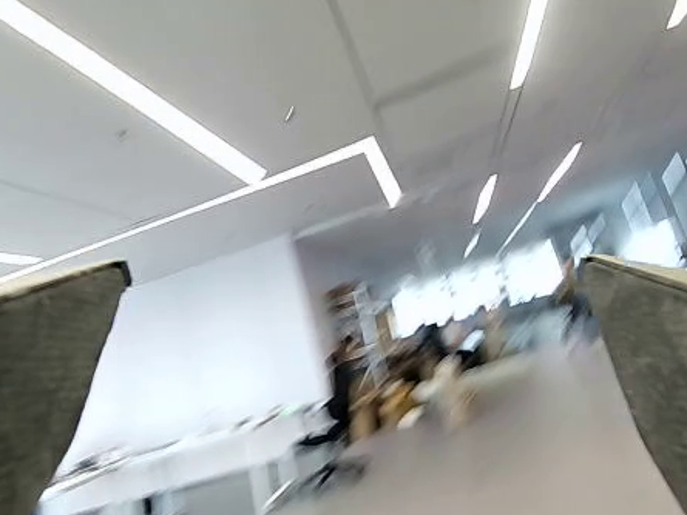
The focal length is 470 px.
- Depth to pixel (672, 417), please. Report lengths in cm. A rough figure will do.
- 6 cm.
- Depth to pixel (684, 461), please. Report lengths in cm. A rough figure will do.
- 6 cm.
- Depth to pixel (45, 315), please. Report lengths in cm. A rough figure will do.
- 8 cm.
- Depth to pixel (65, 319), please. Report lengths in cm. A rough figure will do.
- 8 cm.
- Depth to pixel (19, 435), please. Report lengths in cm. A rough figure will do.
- 7 cm.
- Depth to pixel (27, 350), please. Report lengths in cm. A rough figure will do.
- 7 cm.
